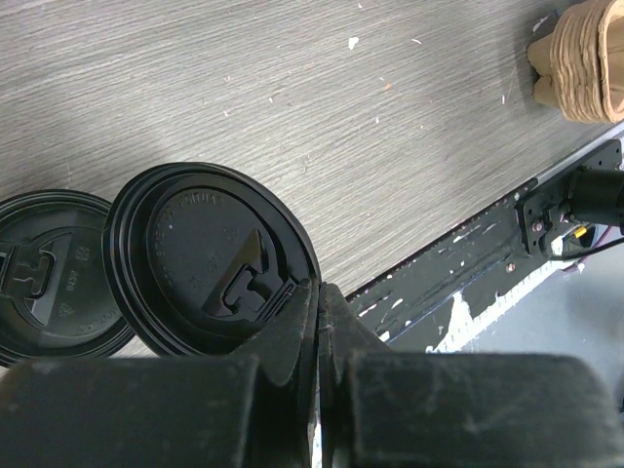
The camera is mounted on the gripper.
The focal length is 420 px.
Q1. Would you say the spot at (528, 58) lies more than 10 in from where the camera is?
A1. Yes.

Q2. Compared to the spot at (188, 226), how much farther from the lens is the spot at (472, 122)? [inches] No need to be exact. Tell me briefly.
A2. Depth difference is 10 in.

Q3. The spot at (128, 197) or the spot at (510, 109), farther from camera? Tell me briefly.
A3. the spot at (510, 109)

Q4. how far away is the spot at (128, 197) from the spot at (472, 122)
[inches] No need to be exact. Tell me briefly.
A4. Estimated: 14 in.

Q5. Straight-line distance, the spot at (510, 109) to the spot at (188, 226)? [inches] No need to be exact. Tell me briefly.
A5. Roughly 15 in.

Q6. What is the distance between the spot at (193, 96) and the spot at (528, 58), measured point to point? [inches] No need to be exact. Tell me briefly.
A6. Just about 13 in.

